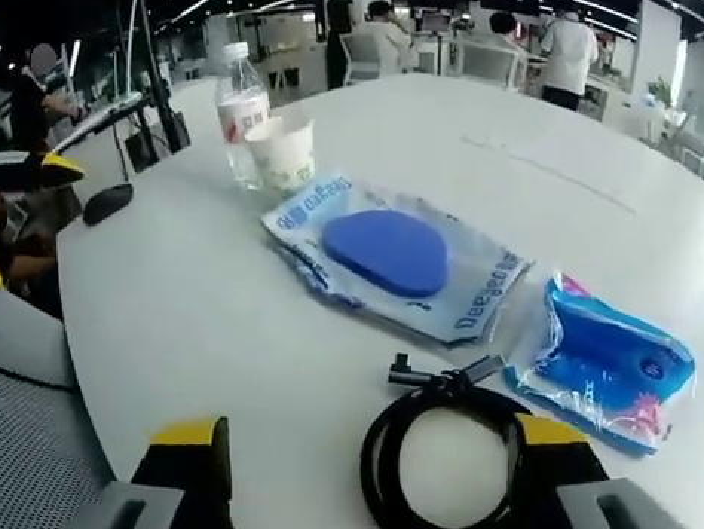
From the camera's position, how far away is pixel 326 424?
16.0cm

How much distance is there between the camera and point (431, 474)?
13.3 cm

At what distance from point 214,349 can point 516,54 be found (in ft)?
7.812

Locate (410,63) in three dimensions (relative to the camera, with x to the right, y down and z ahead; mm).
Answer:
(515, -1894, 2466)

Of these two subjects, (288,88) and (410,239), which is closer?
(410,239)

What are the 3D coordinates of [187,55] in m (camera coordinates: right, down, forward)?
(-2.909, -3.704, 4.054)

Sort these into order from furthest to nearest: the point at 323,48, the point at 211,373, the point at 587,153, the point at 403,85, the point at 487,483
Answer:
1. the point at 323,48
2. the point at 403,85
3. the point at 587,153
4. the point at 211,373
5. the point at 487,483

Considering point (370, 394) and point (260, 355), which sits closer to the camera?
point (370, 394)

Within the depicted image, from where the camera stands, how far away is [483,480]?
12.5 cm

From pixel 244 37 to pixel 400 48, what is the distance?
3643 millimetres

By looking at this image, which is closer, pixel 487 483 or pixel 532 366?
pixel 487 483

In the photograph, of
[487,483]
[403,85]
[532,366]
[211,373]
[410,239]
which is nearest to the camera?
[487,483]

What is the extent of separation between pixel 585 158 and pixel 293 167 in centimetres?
50.0

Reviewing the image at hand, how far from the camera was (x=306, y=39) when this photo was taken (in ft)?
13.073

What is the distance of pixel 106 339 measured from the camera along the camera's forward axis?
0.696 ft

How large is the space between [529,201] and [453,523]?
0.327 meters

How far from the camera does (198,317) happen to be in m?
0.225

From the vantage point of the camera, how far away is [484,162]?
1.274 feet

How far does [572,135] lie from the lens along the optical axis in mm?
509

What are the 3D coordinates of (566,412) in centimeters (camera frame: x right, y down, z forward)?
(13.0, 8.8, 14.2)

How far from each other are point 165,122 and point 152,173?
1.215 ft

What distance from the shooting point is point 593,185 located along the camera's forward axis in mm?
351

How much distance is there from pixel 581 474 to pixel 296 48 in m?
5.464
